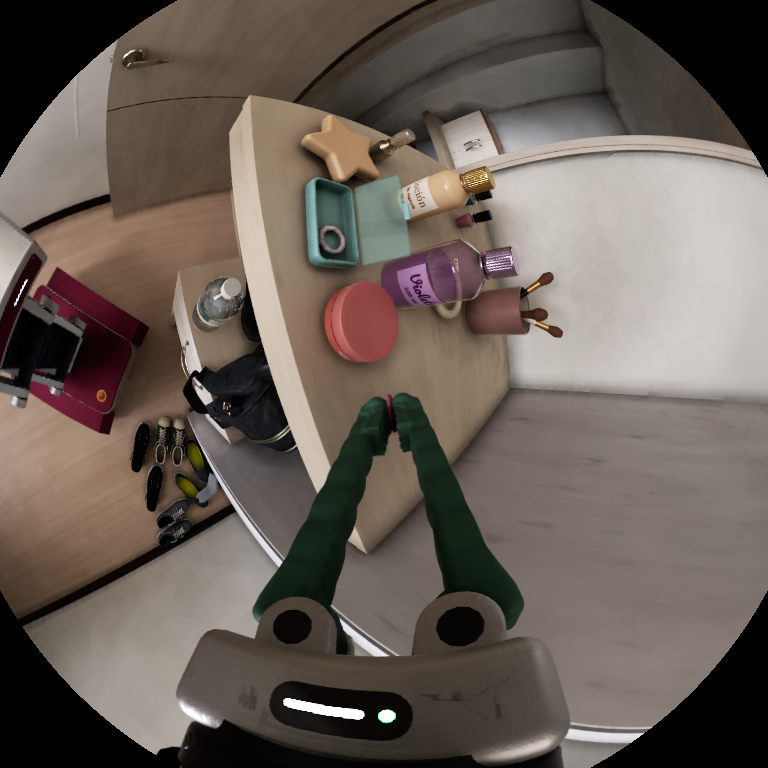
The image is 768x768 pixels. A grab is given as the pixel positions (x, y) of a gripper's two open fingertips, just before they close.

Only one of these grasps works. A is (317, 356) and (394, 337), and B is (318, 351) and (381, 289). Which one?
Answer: A

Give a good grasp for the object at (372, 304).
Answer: [[348, 273], [366, 374]]

